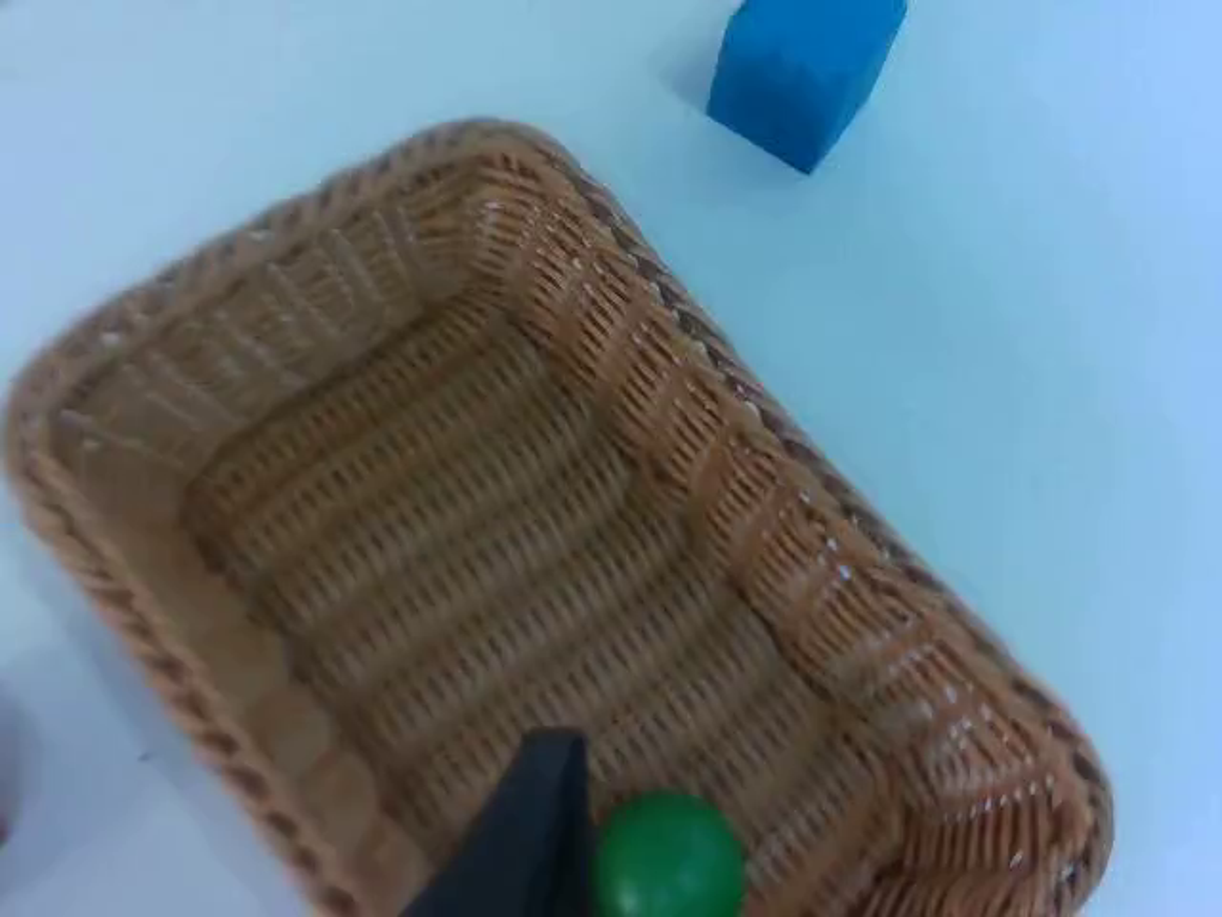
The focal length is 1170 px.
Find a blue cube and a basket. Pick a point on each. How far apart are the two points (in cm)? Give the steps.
Blue cube: at (799, 62), depth ≈ 41.9 cm
Basket: at (413, 478), depth ≈ 38.7 cm
Offset across the image ≈ 19.8 cm
Depth offset = 41.9 − 38.7 = 3.2 cm
Total distance = √(offset across the image² + depth offset²) = √(19.8² + 3.2²) = 20.1 cm
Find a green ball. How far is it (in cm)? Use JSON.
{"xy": [669, 860], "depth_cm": 31.0}
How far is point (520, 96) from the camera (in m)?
0.459
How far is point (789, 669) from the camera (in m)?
0.377
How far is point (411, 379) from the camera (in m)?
0.399
